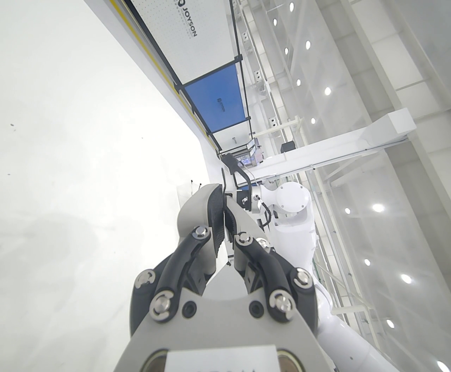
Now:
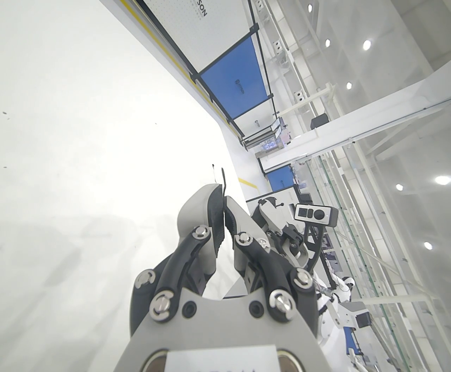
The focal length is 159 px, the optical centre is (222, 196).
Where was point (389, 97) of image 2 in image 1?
[344, 135]
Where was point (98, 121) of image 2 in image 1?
[92, 135]
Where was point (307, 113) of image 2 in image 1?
[278, 137]
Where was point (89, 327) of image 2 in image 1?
[71, 322]
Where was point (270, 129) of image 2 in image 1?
[245, 147]
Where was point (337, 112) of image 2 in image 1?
[303, 141]
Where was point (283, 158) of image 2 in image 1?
[255, 175]
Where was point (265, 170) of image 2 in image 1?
[238, 184]
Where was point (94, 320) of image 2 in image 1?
[76, 317]
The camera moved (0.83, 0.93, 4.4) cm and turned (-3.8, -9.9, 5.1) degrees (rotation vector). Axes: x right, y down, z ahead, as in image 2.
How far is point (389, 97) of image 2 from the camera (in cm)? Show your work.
In image 1: (344, 135)
Lens distortion: too large to triangulate
Depth by eye ≈ 232.7 cm
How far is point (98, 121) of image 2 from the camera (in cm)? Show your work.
In image 1: (92, 135)
Lens distortion: small
Corrected for the turn = (92, 135) rotated by (3.8, 9.9, -5.1) degrees = (125, 140)
Parallax in x = 125 − 98 = 27 px
Pixels from centre = 125 − 222 = -97 px
Depth = (focal length × move right − pixels from centre × move ahead) / parallax = (159 × 0.83 − (-97) × 4.4) / 27 = (131.97 − (-426.8)) / 27 = 558.77 / 27 = 20.7 cm
